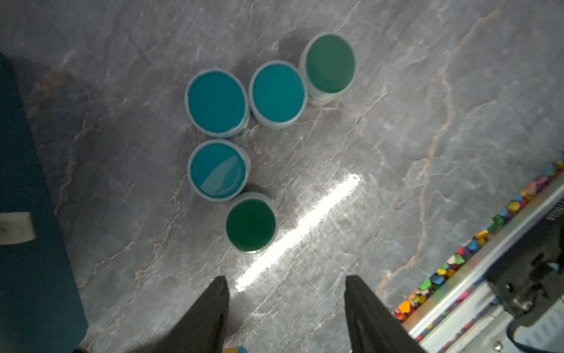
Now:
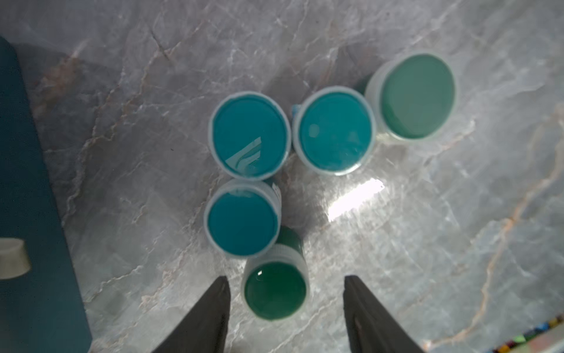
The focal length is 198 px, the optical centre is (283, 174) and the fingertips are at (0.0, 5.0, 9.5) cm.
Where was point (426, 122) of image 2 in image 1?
[340, 80]
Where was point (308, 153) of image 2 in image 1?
[262, 111]
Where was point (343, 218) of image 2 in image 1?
[303, 174]
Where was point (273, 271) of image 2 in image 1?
[247, 208]
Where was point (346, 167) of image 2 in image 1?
[290, 118]
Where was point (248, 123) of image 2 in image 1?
[215, 92]
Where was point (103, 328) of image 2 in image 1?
[99, 311]
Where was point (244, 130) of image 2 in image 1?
[212, 97]
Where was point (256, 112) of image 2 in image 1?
[219, 82]
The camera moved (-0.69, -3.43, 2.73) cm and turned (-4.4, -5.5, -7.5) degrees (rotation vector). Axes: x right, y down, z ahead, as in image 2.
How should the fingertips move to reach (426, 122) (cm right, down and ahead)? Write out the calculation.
Same point in image 1: (340, 80)
Lens distortion: small, but non-square pixels can throw off triangulation
Depth ~ 7.9 cm
Right of the camera ~ 5.7 cm
Down from the camera ~ -1.9 cm
Offset = (right, down, depth) - fingertips = (5.7, -1.9, 7.9) - (0.0, 5.0, 9.5) = (5.7, -6.9, -1.6) cm
Between the fingers? no
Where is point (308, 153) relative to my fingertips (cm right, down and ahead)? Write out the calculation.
Same point in image 1: (262, 111)
Lens distortion: small
Corrected for the turn = (262, 111) rotated by (4.4, 5.5, 7.5) degrees = (290, 93)
Parallax in y = 93 - 153 = -60 px
Pixels from centre = 93 - 174 = -81 px
Depth = (focal length * move down - pixels from centre * move ahead) / parallax = (198 * (-3.43) - (-81) * 2.73) / (-60) = (-679.14 - (-221.13)) / (-60) = -458.01 / (-60) = 7.6 cm
Right of the camera = (x - centre x) * depth / focal length = (308 - 283) * 7.6 / 198 = 1.0 cm
Down from the camera = (y - centre y) * depth / focal length = (153 - 174) * 7.6 / 198 = -0.8 cm
Offset = (right, down, depth) - fingertips = (1.0, -0.8, 7.6) - (0.0, 5.0, 9.5) = (1.0, -5.8, -1.9) cm
Between the fingers? no
